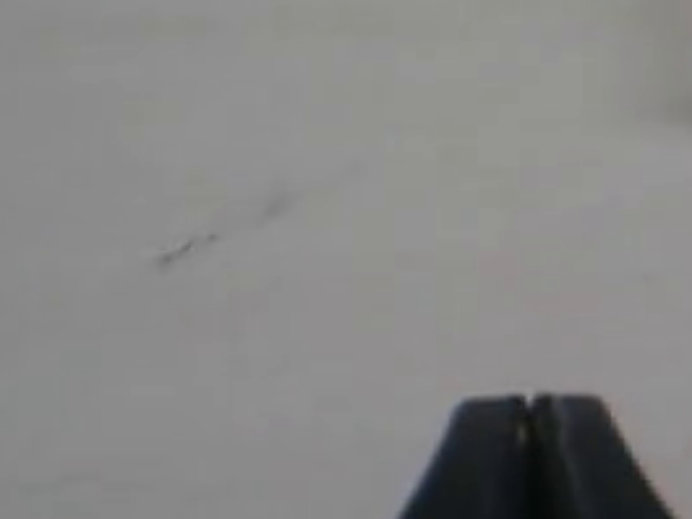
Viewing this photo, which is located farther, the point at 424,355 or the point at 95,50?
the point at 95,50

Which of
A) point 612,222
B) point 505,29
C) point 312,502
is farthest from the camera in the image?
point 505,29

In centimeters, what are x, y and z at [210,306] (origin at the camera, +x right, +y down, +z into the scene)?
(-3.1, 1.0, 30.4)

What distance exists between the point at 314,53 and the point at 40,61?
0.235 feet

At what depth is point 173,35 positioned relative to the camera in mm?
348

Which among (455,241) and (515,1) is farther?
(515,1)

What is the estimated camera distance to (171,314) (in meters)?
0.305

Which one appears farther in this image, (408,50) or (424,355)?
(408,50)

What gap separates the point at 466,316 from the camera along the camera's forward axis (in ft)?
0.967

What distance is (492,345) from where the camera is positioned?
0.290 m

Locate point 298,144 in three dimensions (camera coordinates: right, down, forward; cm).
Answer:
(-1.2, -2.9, 32.5)

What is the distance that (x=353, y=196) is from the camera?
315 millimetres

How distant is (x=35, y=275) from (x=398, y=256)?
0.277 ft

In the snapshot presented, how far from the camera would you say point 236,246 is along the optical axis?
1.023 feet

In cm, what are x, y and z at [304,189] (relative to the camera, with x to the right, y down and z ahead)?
(-1.0, -1.7, 31.8)

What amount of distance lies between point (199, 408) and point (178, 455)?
1.1 centimetres

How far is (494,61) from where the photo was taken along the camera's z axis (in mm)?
332

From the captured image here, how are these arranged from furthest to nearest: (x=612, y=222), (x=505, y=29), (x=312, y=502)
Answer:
(x=505, y=29) → (x=612, y=222) → (x=312, y=502)

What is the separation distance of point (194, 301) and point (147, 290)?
0.012 m

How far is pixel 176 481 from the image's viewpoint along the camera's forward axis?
0.931 ft

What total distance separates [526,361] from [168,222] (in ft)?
0.306

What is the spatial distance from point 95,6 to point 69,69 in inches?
0.86

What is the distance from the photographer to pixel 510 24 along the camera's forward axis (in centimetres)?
33.7
